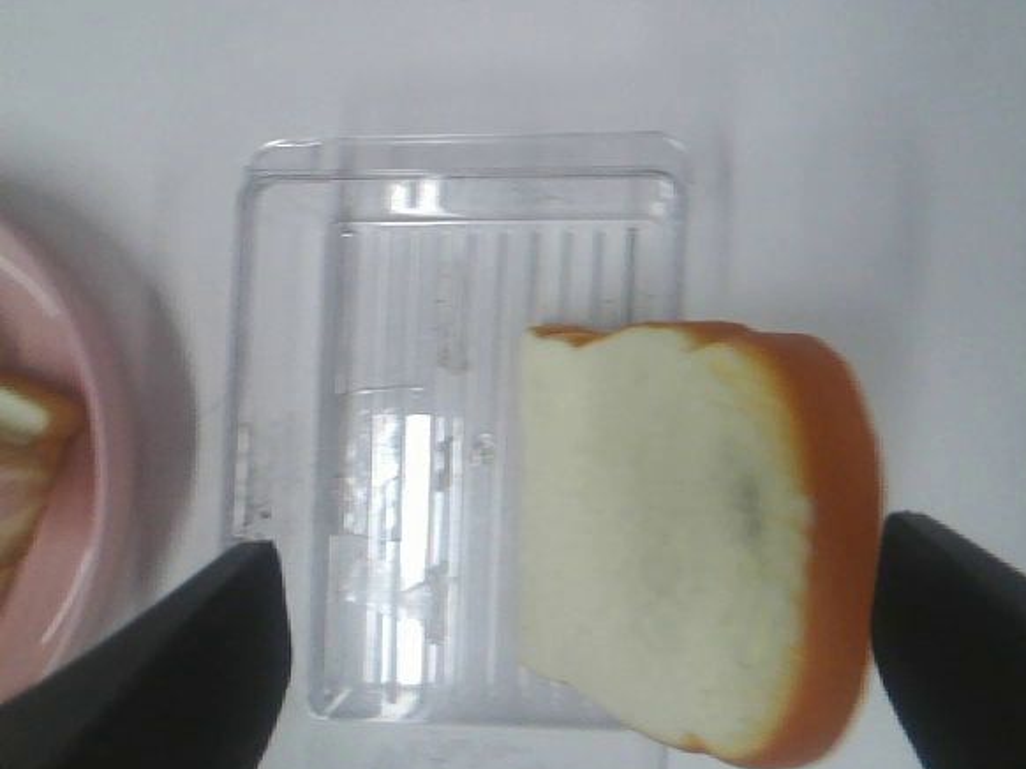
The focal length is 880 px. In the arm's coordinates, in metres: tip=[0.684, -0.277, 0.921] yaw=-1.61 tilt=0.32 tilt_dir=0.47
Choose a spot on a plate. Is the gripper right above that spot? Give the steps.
Plate: at (53, 339)
Spot straight below the gripper: (622, 448)
Error right in the picture ≈ -0.202 m
Error up in the picture ≈ 0.021 m
Picture right, in the arm's axes = (cos(yaw), sin(yaw)) = (cos(-1.61), sin(-1.61)) = (-0.039, -0.999)
Picture up, in the arm's axes = (-sin(yaw), cos(yaw)) = (0.999, -0.039)
Move = error right · picture right + error up · picture up = -0.202 · (-0.039, -0.999) + 0.021 · (0.999, -0.039) = (0.029, 0.201) m
Target = tip + move = (0.684, -0.277) + (0.029, 0.201) = (0.713, -0.076) m
Distance to move = √(0.029² + 0.201²) = 0.203 m
Lined up (within 0.02 m)? 0.203 ≥ 0.02, so no
